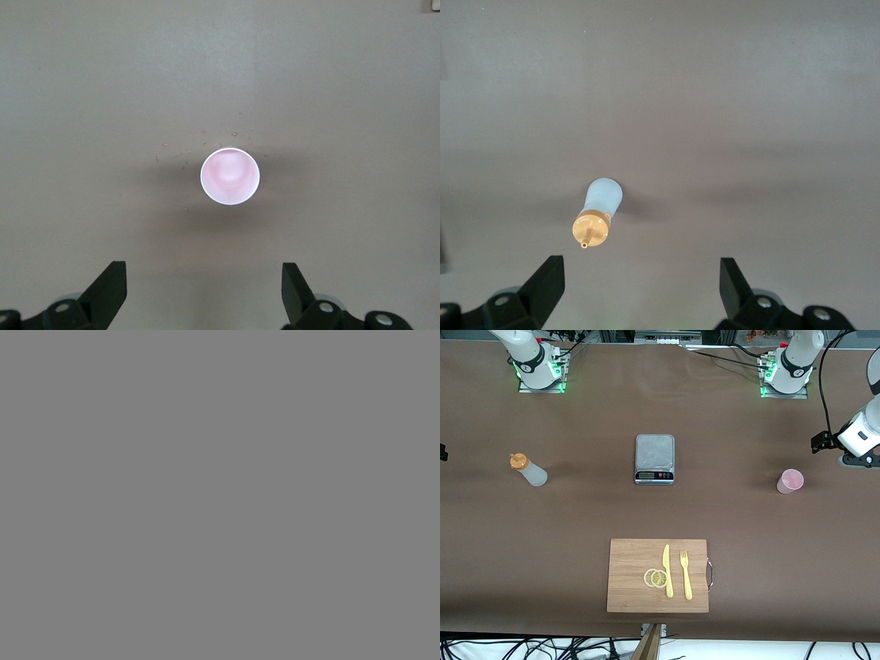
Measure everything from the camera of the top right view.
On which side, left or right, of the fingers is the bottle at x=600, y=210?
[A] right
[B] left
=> B
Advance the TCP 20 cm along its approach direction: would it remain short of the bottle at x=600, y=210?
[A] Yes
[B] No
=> A
